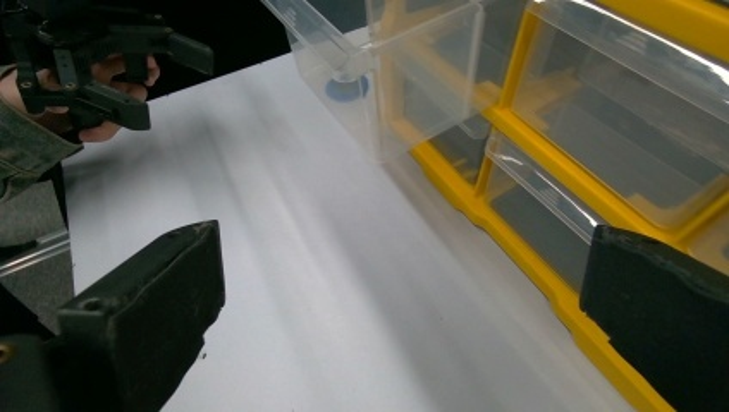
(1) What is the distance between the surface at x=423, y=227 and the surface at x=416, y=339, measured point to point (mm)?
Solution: ~101 millimetres
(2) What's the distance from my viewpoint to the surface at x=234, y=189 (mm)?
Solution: Approximately 383 millimetres.
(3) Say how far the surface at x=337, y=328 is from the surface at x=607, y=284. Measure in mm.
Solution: ~238 millimetres
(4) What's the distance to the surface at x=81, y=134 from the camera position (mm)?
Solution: The surface at x=81, y=134 sits about 341 millimetres away.
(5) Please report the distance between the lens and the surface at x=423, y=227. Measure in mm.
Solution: Close to 341 millimetres.
